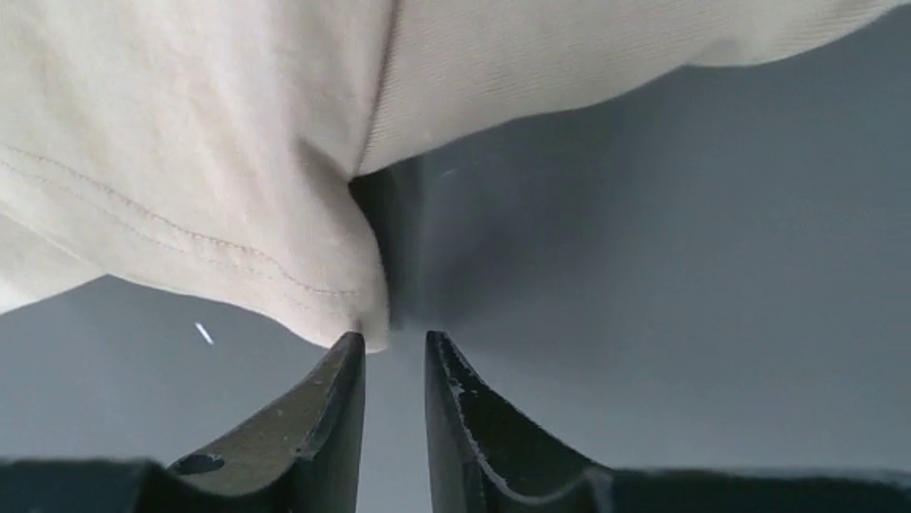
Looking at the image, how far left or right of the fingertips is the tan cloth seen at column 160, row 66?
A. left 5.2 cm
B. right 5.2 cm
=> A.
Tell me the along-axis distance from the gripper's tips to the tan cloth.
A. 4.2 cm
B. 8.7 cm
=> A.
